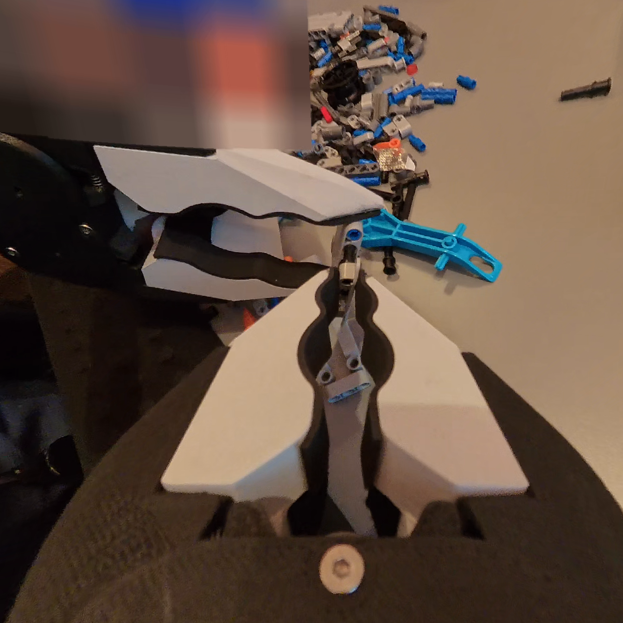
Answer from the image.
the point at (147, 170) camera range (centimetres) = 14
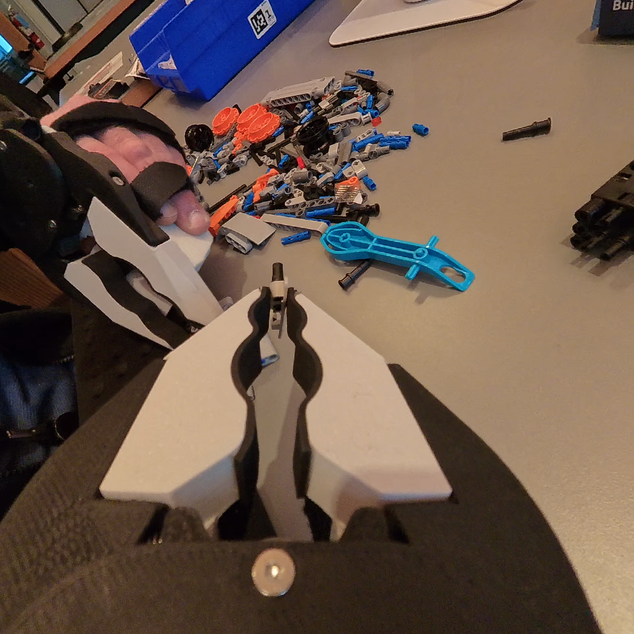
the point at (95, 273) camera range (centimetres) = 20
